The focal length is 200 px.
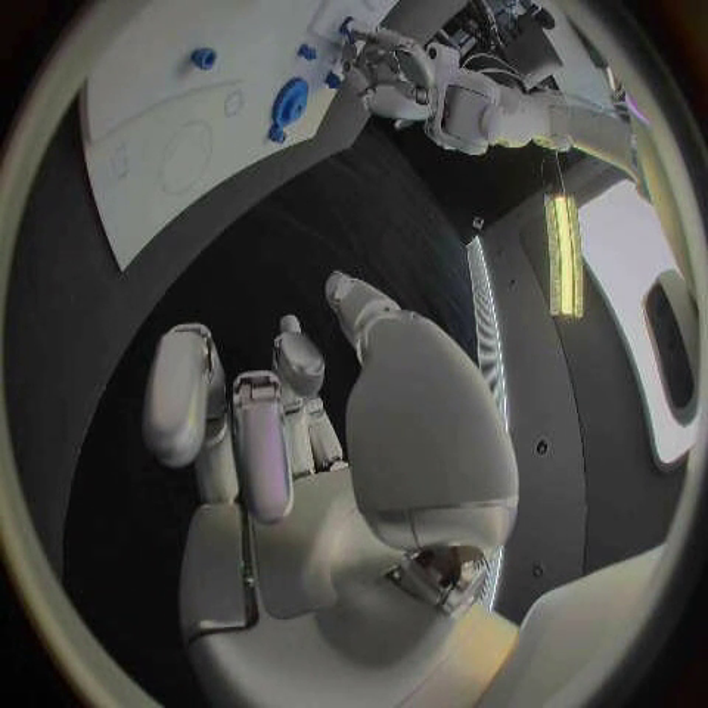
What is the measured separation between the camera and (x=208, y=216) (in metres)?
0.217

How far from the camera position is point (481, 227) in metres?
2.118
